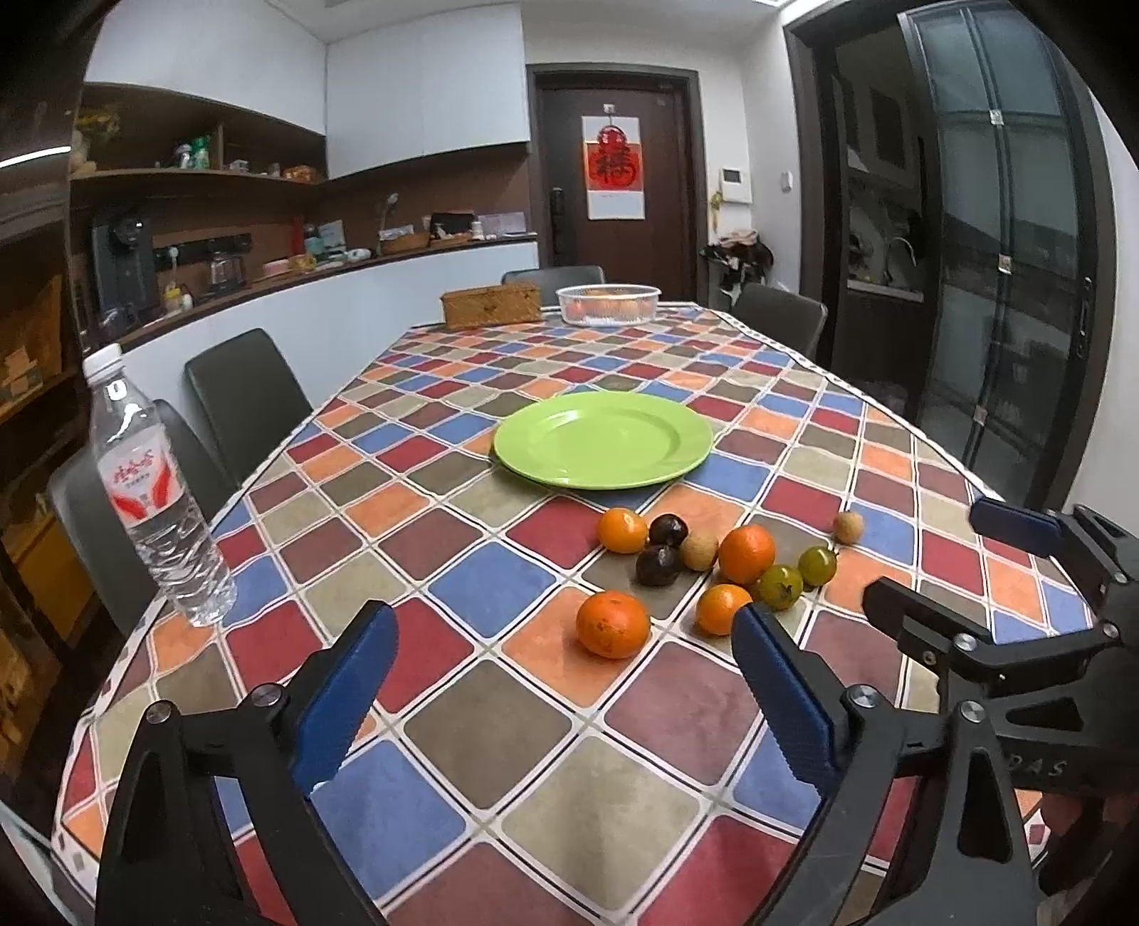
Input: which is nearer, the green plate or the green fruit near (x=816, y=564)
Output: the green fruit
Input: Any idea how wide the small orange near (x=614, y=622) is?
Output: 4.0 centimetres
